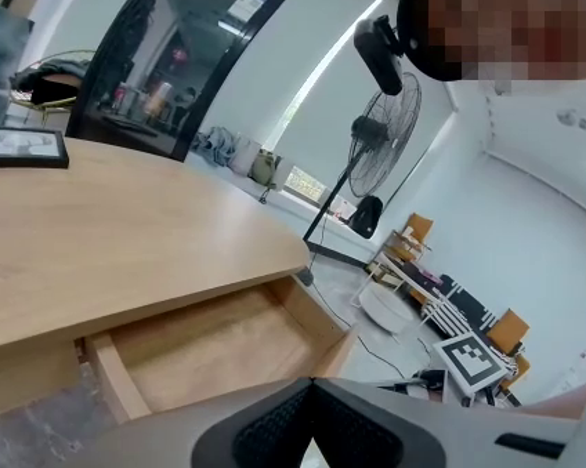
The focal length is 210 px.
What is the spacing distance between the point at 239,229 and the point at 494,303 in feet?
9.873

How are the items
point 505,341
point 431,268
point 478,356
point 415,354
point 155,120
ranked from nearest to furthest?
point 478,356 < point 155,120 < point 415,354 < point 505,341 < point 431,268

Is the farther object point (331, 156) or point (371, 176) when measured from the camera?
point (331, 156)

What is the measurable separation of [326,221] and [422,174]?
51.26 inches

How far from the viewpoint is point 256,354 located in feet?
0.895

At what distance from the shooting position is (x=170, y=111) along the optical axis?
21.19 inches

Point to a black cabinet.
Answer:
[174, 51]

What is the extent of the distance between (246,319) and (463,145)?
3067 millimetres

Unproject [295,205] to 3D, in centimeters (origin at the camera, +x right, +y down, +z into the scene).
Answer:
(1.5, -22.9, 166.2)

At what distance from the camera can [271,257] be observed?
13.53 inches

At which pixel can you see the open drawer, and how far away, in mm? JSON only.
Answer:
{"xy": [209, 344], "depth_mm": 245}

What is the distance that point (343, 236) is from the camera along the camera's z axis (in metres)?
2.036

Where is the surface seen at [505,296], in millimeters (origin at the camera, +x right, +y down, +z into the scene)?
(2562, 640, 1718)

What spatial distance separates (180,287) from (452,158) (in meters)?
2.954

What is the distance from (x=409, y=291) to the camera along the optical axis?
7.445ft

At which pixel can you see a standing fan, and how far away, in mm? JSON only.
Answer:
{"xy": [375, 142], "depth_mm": 1120}

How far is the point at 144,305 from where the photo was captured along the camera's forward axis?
139 mm

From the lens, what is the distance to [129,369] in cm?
15.9

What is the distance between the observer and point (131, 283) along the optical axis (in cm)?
15.0

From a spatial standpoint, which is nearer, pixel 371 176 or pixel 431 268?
pixel 371 176
